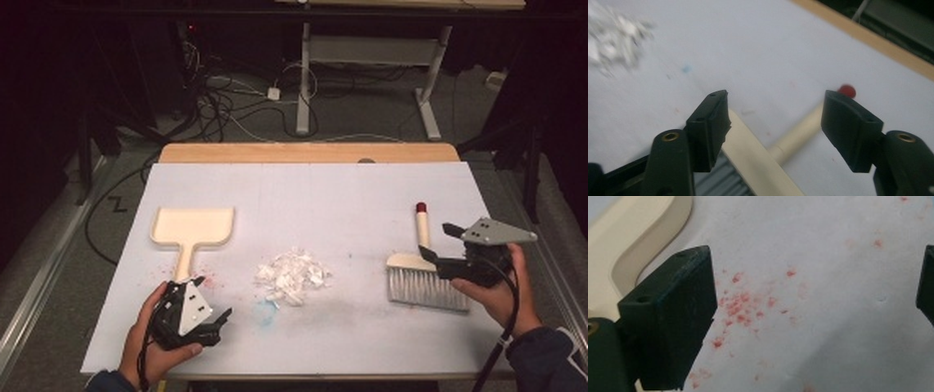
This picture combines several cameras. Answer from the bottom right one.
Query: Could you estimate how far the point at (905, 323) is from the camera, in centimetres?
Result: Somewhere near 11.2 cm.
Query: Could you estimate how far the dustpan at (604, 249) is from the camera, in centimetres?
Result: Somewhere near 23.5 cm.
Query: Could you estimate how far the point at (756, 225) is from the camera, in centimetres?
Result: Somewhere near 17.6 cm.
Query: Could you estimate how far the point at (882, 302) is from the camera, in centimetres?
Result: Somewhere near 12.0 cm.
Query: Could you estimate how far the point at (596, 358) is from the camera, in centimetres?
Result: Somewhere near 6.7 cm.
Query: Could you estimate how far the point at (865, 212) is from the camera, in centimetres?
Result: Somewhere near 14.4 cm.
